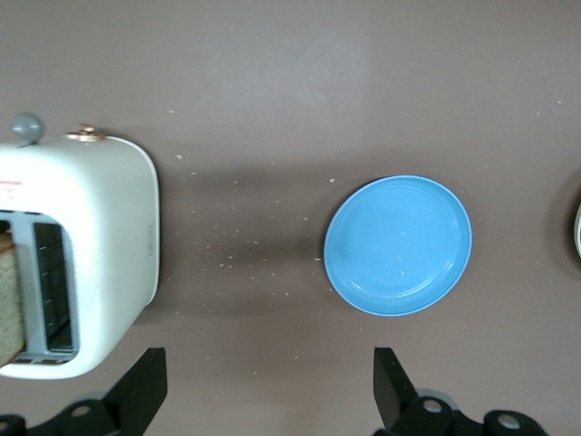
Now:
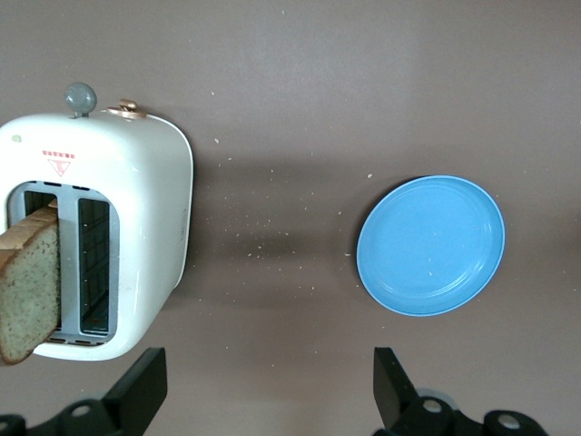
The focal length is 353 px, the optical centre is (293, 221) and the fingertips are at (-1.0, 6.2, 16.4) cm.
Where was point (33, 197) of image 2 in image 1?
out of view
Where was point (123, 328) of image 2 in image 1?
[88, 344]
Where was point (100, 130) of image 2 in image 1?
[46, 156]
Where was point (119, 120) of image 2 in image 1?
[75, 144]
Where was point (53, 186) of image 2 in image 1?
[5, 213]
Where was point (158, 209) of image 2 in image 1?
[114, 227]
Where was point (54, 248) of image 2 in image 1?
[12, 272]
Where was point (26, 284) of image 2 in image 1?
out of view
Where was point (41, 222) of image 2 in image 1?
out of view
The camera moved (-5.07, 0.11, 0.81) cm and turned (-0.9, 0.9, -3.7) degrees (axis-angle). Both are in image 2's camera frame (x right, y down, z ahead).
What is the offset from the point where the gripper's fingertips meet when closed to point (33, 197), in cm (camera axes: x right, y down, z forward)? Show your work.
Match in image 1: out of view, so can't triangulate
Estimated depth ~ 29.0 cm
Right of the camera ~ -21.7 cm
Down from the camera ~ -2.0 cm
From the fingertips = (right, down, depth) - fingertips = (-21.7, -2.0, 29.0) - (-1.0, 6.2, 16.4) = (-20.7, -8.2, 12.6) cm
Between the fingers? no
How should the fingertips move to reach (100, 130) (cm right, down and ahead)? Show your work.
Match in image 1: (46, 156)
Lens distortion: small
Corrected for the turn = (46, 156) rotated by (0.9, -0.9, 3.7) degrees = (42, 133)
Parallax in x = 42 - 100 = -58 px
Pixels from centre = 42 - 293 = -251 px
Depth = (focal length * move right - pixels from centre * move ahead) / parallax = (353 * (-5.07) - (-251) * 0.81) / (-58) = (-1789.71 - (-203.31)) / (-58) = -1586.4 / (-58) = 27.4 cm
Right of the camera ~ -15.2 cm
Down from the camera ~ -7.2 cm
From the fingertips = (right, down, depth) - fingertips = (-15.2, -7.2, 27.4) - (-1.0, 6.2, 16.4) = (-14.2, -13.4, 11.0) cm
Between the fingers? no
